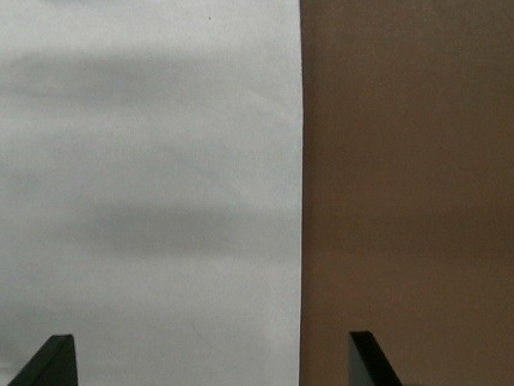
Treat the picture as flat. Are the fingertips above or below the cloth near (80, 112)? Below.
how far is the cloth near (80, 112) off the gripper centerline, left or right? Left: 0.085 m.
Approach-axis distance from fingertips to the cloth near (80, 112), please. 0.120 m.
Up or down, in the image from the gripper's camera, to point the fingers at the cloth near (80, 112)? Up.
